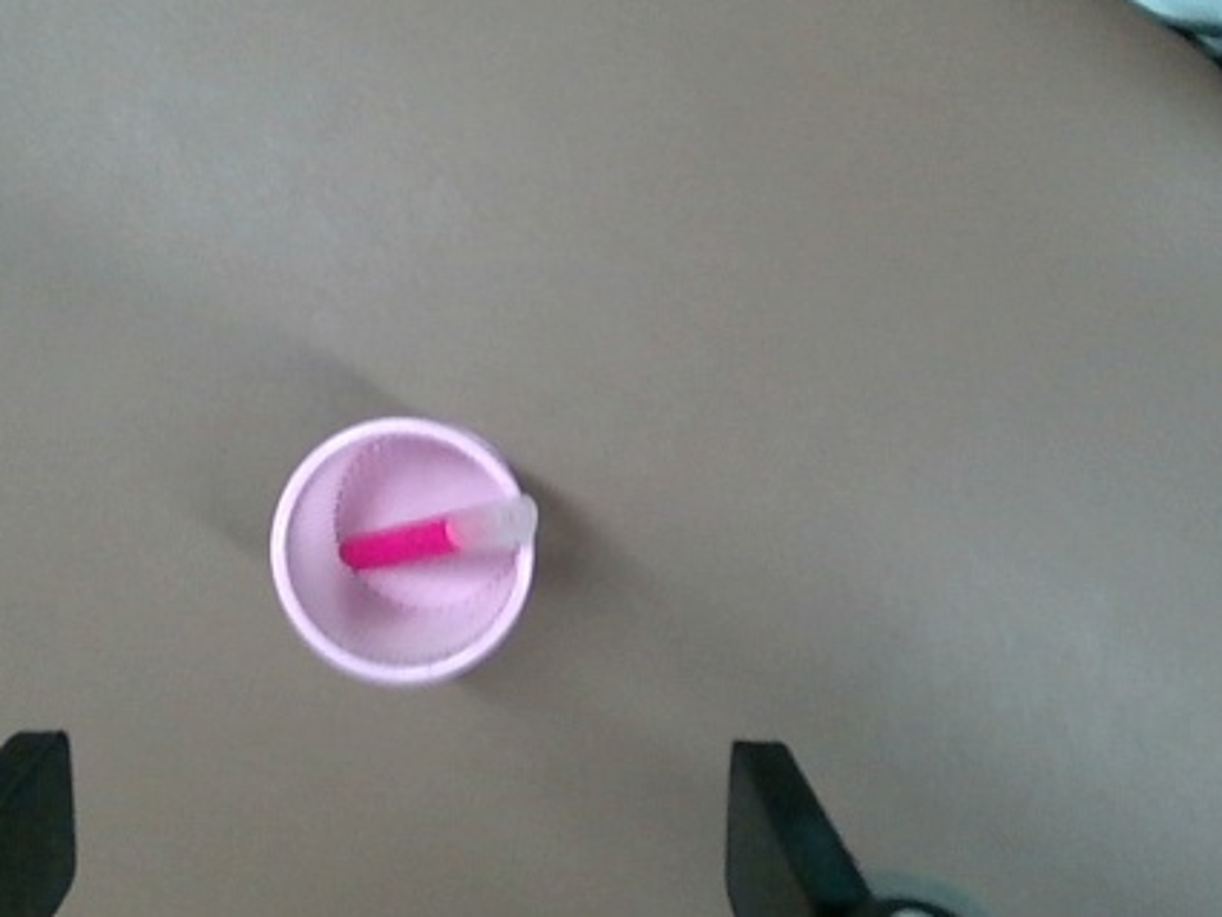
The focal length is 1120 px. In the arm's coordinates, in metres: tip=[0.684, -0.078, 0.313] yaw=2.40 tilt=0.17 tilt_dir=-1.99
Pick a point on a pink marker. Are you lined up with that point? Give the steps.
Pink marker: at (498, 527)
Where the gripper would land: (484, 598)
Error right in the picture ≈ 0.008 m
Error up in the picture ≈ 0.029 m
Picture right, in the arm's axes = (cos(yaw), sin(yaw)) = (cos(2.40), sin(2.40)) = (-0.737, 0.675)
Picture up, in the arm's axes = (-sin(yaw), cos(yaw)) = (-0.675, -0.737)
Move = error right · picture right + error up · picture up = 0.008 · (-0.737, 0.675) + 0.029 · (-0.675, -0.737) = (-0.025, -0.016) m
Goal = tip + move = (0.684, -0.078) + (-0.025, -0.016) = (0.659, -0.094) m
Distance to move = √((-0.025)² + (-0.016)²) = 0.030 m
Lined up (within 0.02 m)? 0.030 ≥ 0.02, so no
